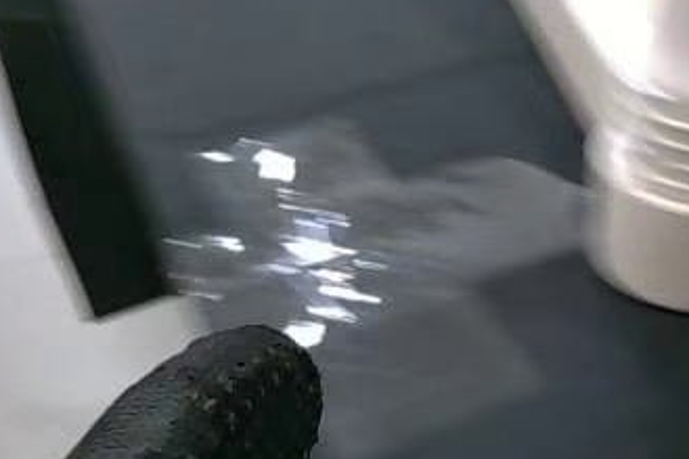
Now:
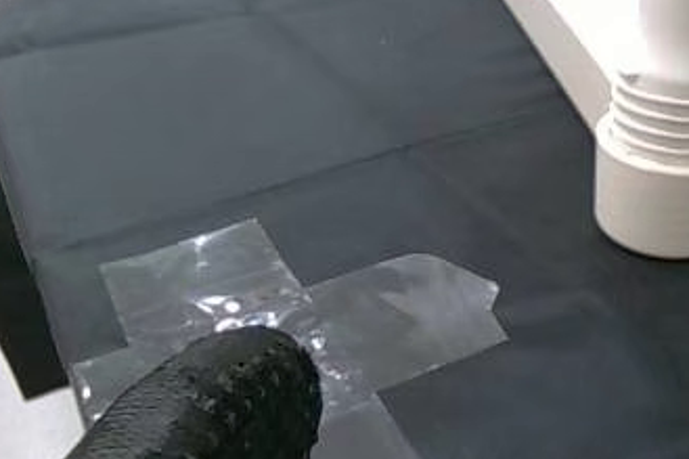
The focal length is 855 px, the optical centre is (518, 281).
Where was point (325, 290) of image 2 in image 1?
[413, 187]
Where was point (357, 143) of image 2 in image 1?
[439, 52]
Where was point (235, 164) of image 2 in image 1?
[320, 68]
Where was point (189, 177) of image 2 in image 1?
[276, 78]
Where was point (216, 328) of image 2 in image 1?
[309, 217]
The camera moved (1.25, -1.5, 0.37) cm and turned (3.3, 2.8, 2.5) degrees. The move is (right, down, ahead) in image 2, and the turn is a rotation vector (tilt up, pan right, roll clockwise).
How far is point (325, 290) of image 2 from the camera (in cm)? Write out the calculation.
Match in image 1: (413, 187)
Lens distortion: small
Without the rotation = (413, 187) rotated by (-3.3, -2.8, -2.5) degrees = (368, 242)
Shift in y = 242 - 290 = -48 px
Pixels from centre = 242 - 281 = -39 px
Depth = (focal length * move down - pixels from centre * move ahead) / shift = (855 * (-1.5) - (-39) * 0.37) / (-48) = (-1282.5 - (-14.43)) / (-48) = -1268.07 / (-48) = 26.4 cm
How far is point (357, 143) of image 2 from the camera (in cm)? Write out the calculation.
Match in image 1: (439, 52)
Lens distortion: small
Without the rotation = (439, 52) rotated by (-3.3, -2.8, -2.5) degrees = (389, 107)
Shift in y = 107 - 143 = -36 px
Pixels from centre = 107 - 281 = -174 px
Depth = (focal length * move down - pixels from centre * move ahead) / shift = (855 * (-1.5) - (-174) * 0.37) / (-36) = (-1282.5 - (-64.38)) / (-36) = -1218.12 / (-36) = 33.8 cm
